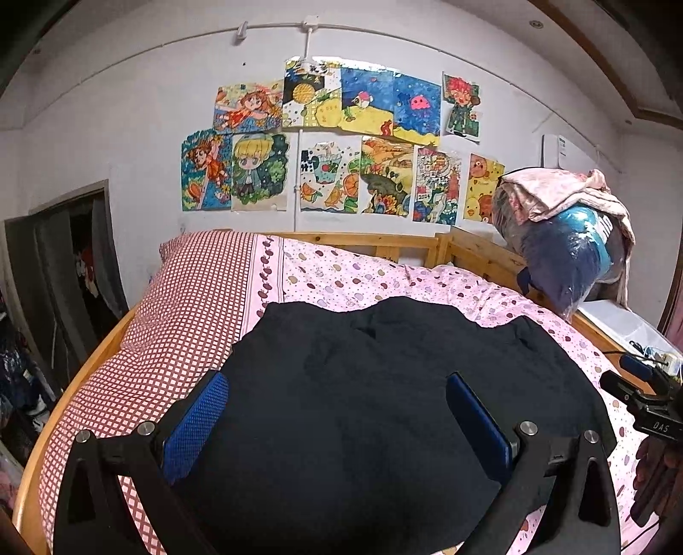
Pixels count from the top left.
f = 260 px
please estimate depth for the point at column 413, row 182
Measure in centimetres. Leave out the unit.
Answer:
111.1
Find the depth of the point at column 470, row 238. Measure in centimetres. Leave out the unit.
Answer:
104.6
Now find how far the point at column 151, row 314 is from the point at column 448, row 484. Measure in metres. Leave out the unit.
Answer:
0.467
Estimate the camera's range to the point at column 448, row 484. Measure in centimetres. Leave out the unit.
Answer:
12.8
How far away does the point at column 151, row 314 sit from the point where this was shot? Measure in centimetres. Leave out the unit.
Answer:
36.9
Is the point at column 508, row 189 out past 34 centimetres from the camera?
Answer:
yes
